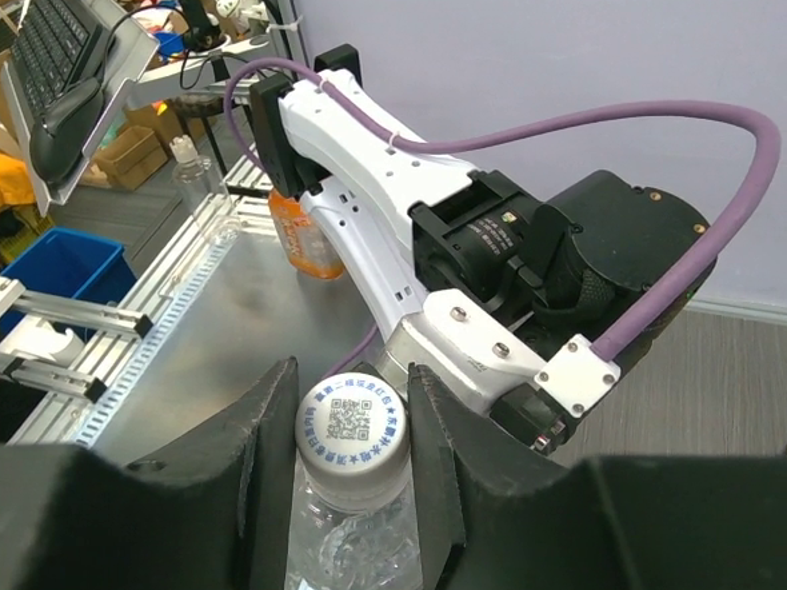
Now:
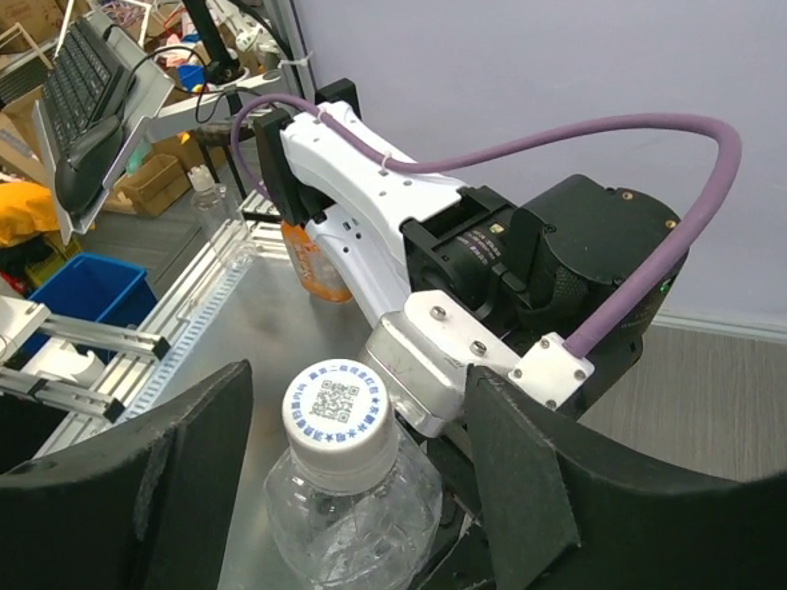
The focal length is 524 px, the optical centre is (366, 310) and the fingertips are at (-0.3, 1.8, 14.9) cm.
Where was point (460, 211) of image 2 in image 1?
[470, 196]
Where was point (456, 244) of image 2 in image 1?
[468, 233]
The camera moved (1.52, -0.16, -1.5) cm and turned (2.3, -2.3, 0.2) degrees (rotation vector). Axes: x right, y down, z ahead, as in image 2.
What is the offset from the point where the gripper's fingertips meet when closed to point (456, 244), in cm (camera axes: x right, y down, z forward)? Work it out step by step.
Match in image 1: (468, 233)
Lens distortion: small
With the camera's turn undone = (468, 233) rotated by (-2.3, 2.3, -0.2) degrees = (489, 253)
Parallax in x = 489 − 456 = 33 px
Pixels from centre = 489 − 366 = 123 px
Depth = (focal length × move right − pixels from centre × move ahead) / parallax = (524 × 1.52 − 123 × (-1.5)) / 33 = (796.48 − (-184.5)) / 33 = 980.98 / 33 = 29.7 cm
Right of the camera = (x − centre x) × depth / focal length = (456 − 366) × 29.7 / 524 = 5.1 cm
Down from the camera = (y − centre y) × depth / focal length = (244 − 310) × 29.7 / 524 = -3.7 cm
From the fingertips = (right, down, depth) − fingertips = (5.1, -3.7, 29.7) − (-0.3, 1.8, 14.9) = (5.4, -5.5, 14.8) cm
Between the fingers? no
